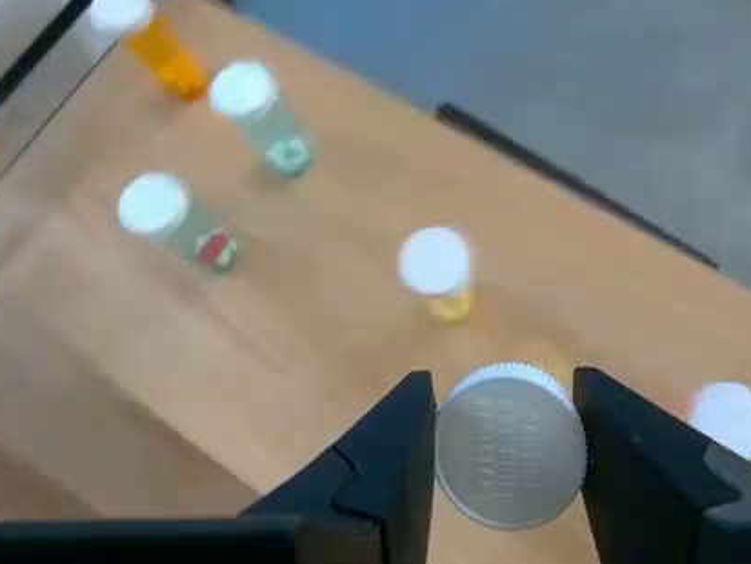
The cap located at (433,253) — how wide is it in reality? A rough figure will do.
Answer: I'd say 3 cm.
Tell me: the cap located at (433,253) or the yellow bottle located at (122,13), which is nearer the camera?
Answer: The cap is nearer the lens.
